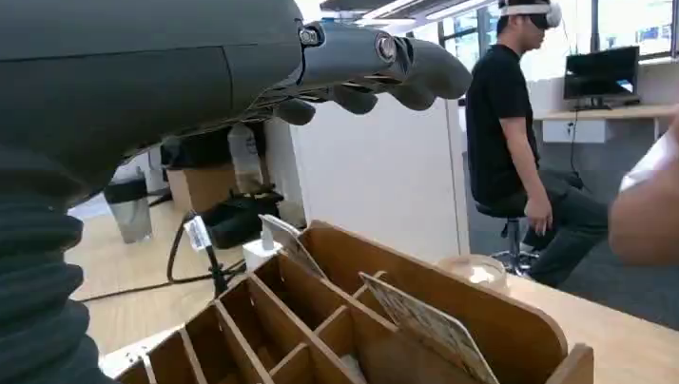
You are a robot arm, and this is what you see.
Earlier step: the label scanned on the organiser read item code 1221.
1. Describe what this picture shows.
A dark robot hand reaches over a brown wooden organiser with compartments, while a person wearing a headset sits on a stool in the background.
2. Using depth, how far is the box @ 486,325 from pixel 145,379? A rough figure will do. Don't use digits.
Twenty-two centimetres.
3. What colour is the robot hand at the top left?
Dark grey
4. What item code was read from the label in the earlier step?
1221
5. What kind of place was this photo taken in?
An office or lab room
